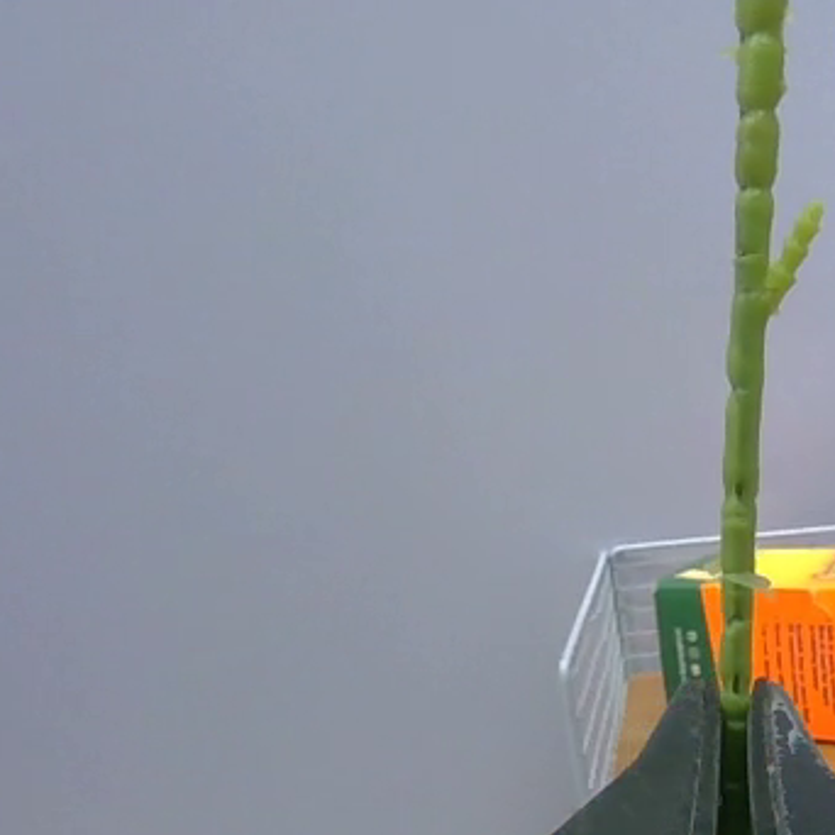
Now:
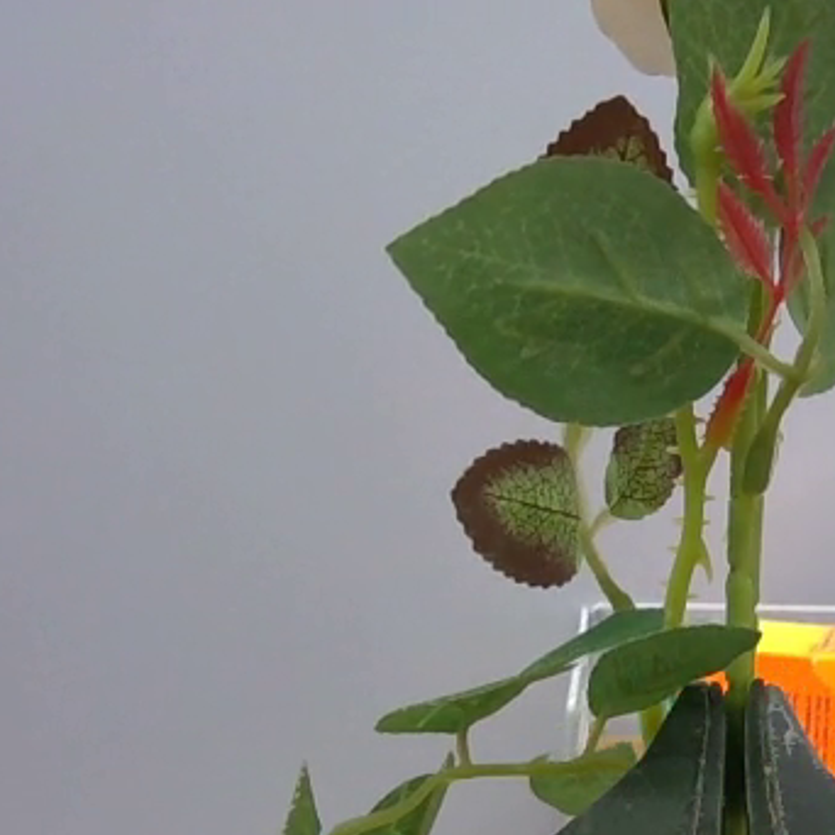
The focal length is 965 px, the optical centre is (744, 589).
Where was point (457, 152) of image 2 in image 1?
[420, 108]
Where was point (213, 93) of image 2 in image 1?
[173, 86]
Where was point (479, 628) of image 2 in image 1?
[507, 581]
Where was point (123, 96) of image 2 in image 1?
[89, 102]
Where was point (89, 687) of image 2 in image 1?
[157, 675]
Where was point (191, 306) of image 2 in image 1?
[189, 303]
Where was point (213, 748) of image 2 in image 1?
[277, 719]
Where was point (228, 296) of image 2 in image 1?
[221, 289]
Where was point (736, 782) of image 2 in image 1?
on the gripper
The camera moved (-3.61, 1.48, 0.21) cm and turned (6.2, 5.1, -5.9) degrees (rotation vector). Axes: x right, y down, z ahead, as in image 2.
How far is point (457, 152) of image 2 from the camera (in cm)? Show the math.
Same point in image 1: (420, 108)
Lens distortion: small
Without the rotation = (420, 108) rotated by (-6.2, -5.1, 5.9) degrees = (386, 185)
Disparity in x = 386 − 457 = -71 px
Pixels from centre = 386 − 744 = -358 px
Depth = (focal length × move right − pixels from centre × move ahead) ÷ disparity = (965 × (-3.61) − (-358) × 0.21) ÷ (-71) = (-3483.65 − (-75.18)) ÷ (-71) = -3408.47 ÷ (-71) = 48.0 cm
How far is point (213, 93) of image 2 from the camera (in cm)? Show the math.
Same point in image 1: (173, 86)
Lens distortion: too large to triangulate
Depth by eye ≈ 44.0 cm
